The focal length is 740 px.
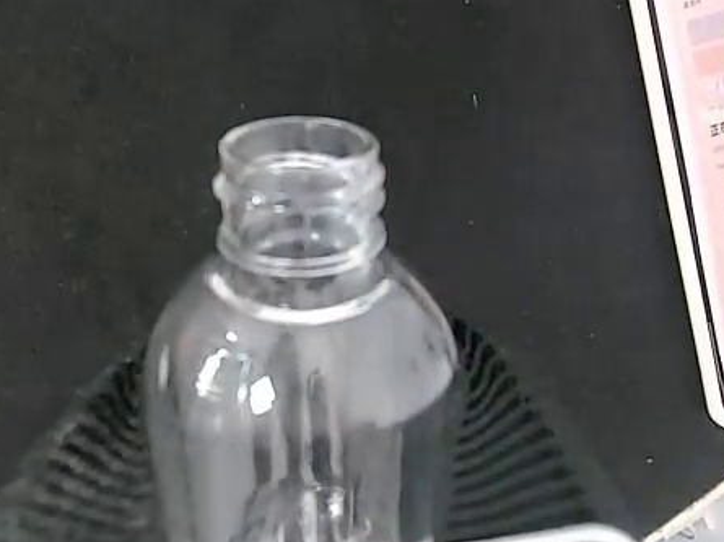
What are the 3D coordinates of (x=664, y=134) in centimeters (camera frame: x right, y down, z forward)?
(9.0, -4.1, 22.0)

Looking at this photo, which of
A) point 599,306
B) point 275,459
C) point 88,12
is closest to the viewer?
point 275,459

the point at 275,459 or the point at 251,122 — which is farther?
the point at 251,122

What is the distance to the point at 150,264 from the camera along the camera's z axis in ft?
0.609

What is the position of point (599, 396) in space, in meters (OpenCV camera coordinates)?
(0.073, 0.038, 0.232)

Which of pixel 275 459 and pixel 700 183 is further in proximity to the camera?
pixel 700 183

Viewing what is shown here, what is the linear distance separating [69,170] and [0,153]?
0.61 inches

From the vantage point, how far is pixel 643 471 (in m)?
0.243

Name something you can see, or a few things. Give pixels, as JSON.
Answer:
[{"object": "uncapped bottle", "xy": [300, 326]}]

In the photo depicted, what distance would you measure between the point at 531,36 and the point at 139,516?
0.542 ft

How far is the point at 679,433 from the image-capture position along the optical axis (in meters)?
0.244

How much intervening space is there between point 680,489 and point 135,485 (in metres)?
0.207

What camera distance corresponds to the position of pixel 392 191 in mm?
201

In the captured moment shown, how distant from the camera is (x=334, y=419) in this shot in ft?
0.333

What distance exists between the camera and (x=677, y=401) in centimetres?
24.1

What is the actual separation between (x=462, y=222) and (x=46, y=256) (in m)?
0.110

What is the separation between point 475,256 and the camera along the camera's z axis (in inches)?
8.31

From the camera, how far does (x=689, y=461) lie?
0.247 metres
